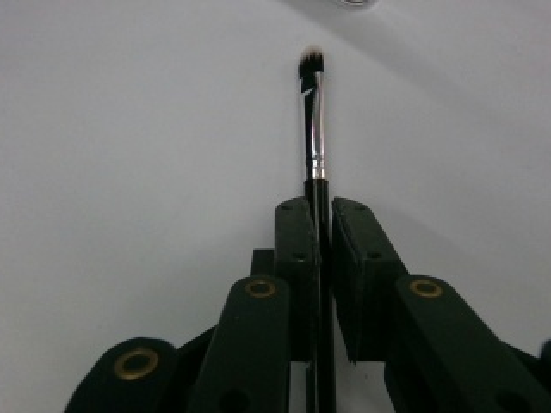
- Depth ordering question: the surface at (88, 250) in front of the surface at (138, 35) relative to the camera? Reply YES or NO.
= YES
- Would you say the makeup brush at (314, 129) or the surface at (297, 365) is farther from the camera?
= makeup brush at (314, 129)
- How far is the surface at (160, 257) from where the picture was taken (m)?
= 0.114
